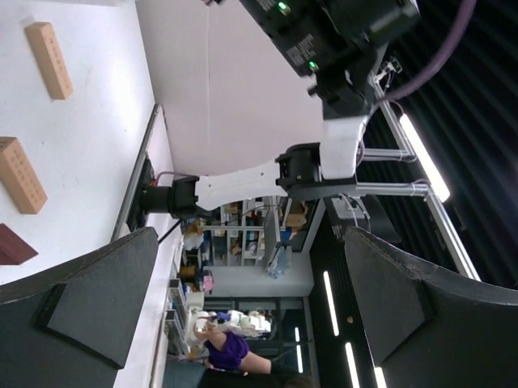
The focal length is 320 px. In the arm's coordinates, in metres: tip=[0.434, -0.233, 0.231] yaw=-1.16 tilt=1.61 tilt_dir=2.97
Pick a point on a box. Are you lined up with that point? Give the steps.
Box: at (40, 32)
Going straight down, the gripper lands: left of the picture
Offset right in the picture ≈ -0.155 m (as if seen from straight overhead; perspective puts the point's pixel right of the landing spot)
Offset up in the picture ≈ -0.195 m
Picture right, in the arm's axes = (cos(yaw), sin(yaw)) = (cos(-1.16), sin(-1.16)) = (0.399, -0.917)
Picture up, in the arm's axes = (-sin(yaw), cos(yaw)) = (0.917, 0.399)
Move = offset right · picture right + offset up · picture up = -0.155 · (0.399, -0.917) + (-0.195) · (0.917, 0.399) = (-0.241, 0.064) m
Goal = tip + move = (0.434, -0.233) + (-0.241, 0.064) = (0.193, -0.169) m
Length of the move = √((-0.241)² + 0.064²) = 0.249 m
Lined up (within 0.02 m)? 0.249 ≥ 0.02, so no
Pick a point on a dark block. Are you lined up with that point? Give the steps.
Dark block: at (14, 250)
Going straight down, the gripper lands: left of the picture
Offset right in the picture ≈ -0.137 m (as if seen from straight overhead; perspective puts the point's pixel right of the landing spot)
Offset up in the picture ≈ 0.016 m
Picture right, in the arm's axes = (cos(yaw), sin(yaw)) = (cos(-1.16), sin(-1.16)) = (0.399, -0.917)
Picture up, in the arm's axes = (-sin(yaw), cos(yaw)) = (0.917, 0.399)
Move = offset right · picture right + offset up · picture up = -0.137 · (0.399, -0.917) + 0.016 · (0.917, 0.399) = (-0.040, 0.132) m
Goal = tip + move = (0.434, -0.233) + (-0.040, 0.132) = (0.394, -0.101) m
Length of the move = √((-0.040)² + 0.132²) = 0.138 m
Lined up (within 0.02 m)? 0.138 ≥ 0.02, so no
